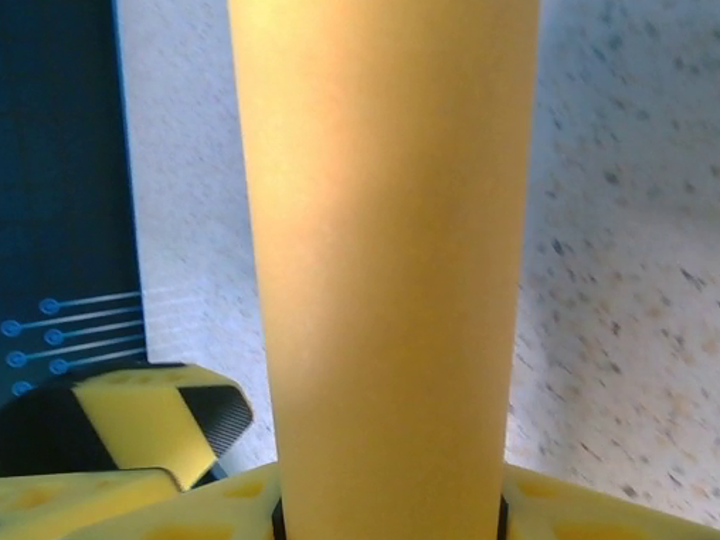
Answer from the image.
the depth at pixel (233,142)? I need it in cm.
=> 36.0 centimetres
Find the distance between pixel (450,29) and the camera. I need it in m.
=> 0.047 metres
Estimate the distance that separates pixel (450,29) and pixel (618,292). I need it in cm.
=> 12.6 centimetres
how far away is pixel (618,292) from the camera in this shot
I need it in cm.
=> 15.2 centimetres
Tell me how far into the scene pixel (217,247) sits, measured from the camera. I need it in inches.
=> 16.2 inches
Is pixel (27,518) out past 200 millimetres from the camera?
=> No
